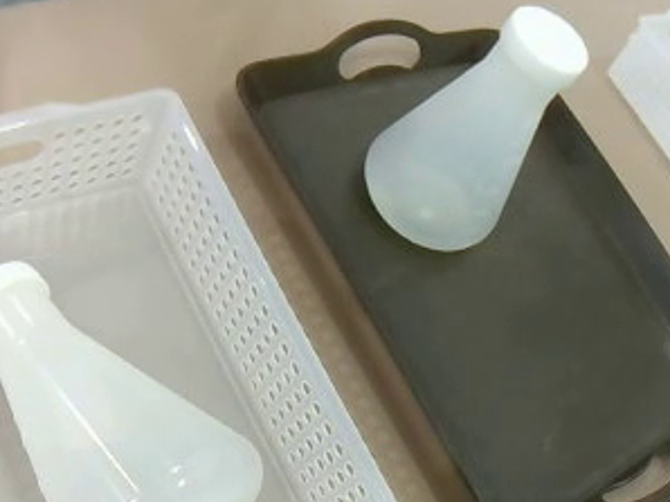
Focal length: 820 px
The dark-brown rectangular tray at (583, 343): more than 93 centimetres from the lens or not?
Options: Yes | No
No
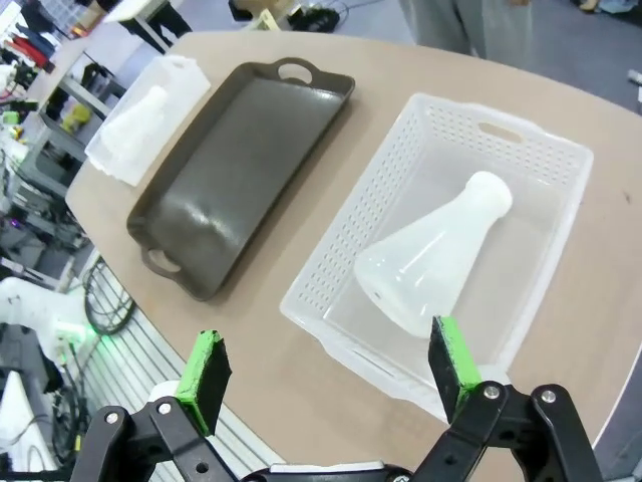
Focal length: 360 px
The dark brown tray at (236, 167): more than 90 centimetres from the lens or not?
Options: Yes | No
No
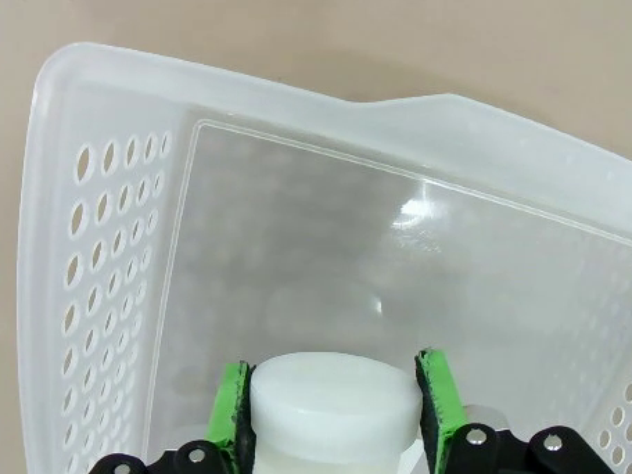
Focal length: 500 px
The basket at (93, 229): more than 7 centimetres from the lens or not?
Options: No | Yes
Yes
